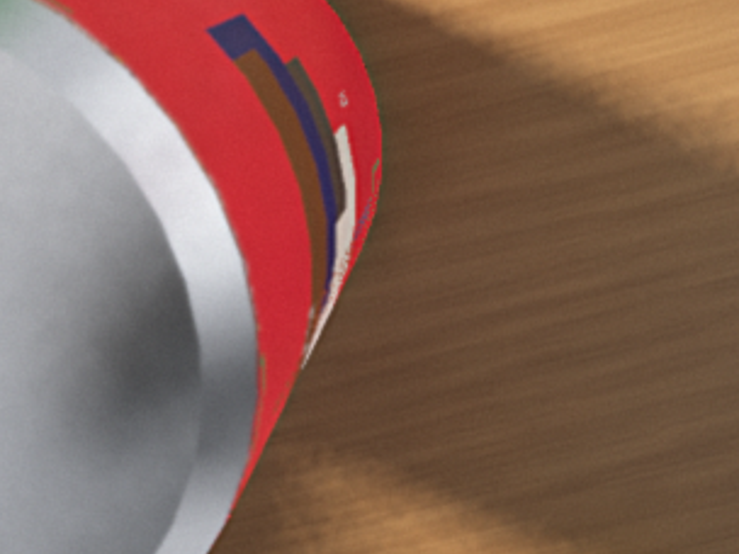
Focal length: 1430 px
Operator: Length of the straight line joining the surface at 543,387 and the surface at 628,134? Report lengths in cm. Just the number.
Robot: 4.5
Operator: Length of the straight line joining the surface at 346,455 and the surface at 224,40? Report lengths in cm. Just the number.
Robot: 10.6
Operator: Length of the straight line joining the surface at 392,307 and the surface at 168,207? Report lengths in cm. Just the number.
Robot: 11.7
